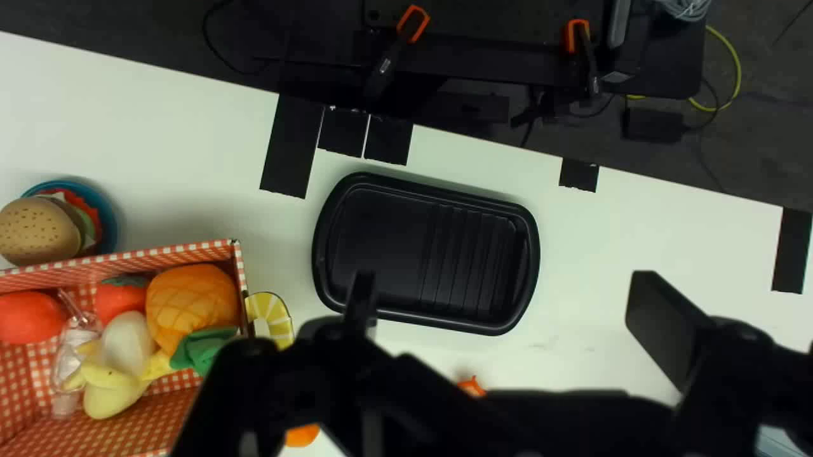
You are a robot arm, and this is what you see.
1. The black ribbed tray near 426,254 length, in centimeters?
Approximately 26 cm.
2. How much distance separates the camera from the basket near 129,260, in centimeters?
Approximately 39 cm.
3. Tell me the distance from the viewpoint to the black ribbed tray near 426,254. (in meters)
Approximately 0.53 m.
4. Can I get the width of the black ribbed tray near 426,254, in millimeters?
Approximately 157 mm.
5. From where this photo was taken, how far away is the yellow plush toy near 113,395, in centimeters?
Approximately 42 cm.
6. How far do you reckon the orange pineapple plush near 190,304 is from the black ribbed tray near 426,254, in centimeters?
Approximately 25 cm.
